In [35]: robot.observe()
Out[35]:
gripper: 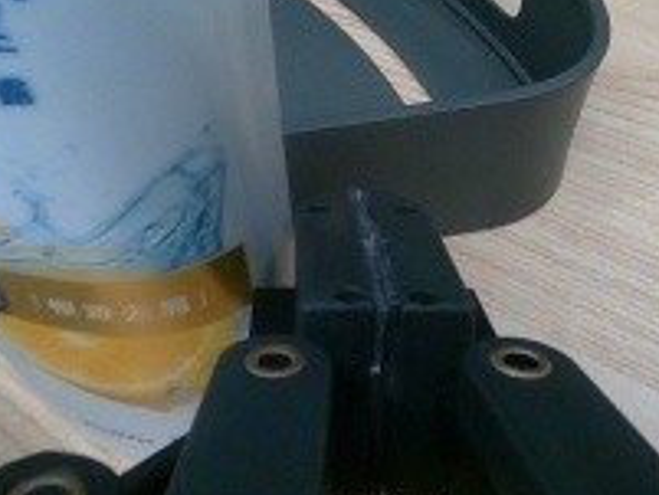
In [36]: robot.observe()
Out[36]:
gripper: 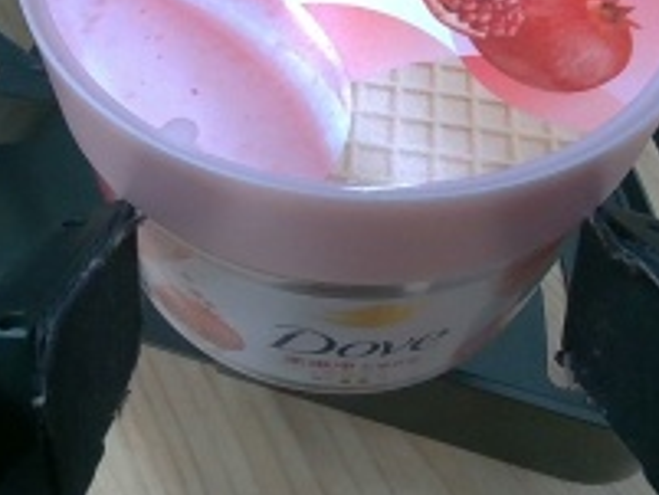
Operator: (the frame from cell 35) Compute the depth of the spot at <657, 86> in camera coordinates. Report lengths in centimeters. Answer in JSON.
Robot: {"answer_cm": 19.4}
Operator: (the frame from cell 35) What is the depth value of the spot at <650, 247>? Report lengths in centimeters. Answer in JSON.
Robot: {"answer_cm": 16.4}
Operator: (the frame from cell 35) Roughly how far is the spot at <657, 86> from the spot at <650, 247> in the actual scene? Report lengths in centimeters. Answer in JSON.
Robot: {"answer_cm": 5.5}
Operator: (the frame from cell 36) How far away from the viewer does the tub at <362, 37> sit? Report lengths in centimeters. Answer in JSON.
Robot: {"answer_cm": 7.7}
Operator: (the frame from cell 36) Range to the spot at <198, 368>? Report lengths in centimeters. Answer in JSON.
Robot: {"answer_cm": 19.2}
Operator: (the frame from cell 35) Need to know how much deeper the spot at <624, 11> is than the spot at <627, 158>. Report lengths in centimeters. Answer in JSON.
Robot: {"answer_cm": 3.3}
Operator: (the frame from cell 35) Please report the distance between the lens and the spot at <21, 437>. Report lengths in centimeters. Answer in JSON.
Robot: {"answer_cm": 14.0}
